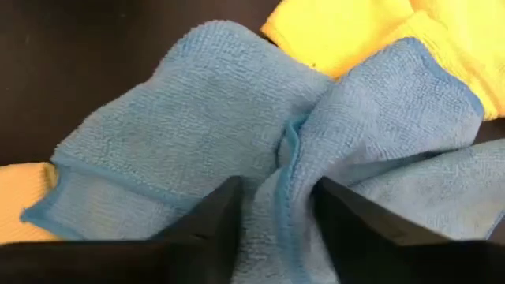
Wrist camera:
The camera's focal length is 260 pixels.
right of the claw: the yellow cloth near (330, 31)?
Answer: Yes.
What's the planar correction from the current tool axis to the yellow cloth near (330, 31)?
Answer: Right: 0.029 m, up: 0.064 m.
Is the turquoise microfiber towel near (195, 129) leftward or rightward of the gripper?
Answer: Left.
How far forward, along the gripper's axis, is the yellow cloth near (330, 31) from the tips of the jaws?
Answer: 0.050 m.
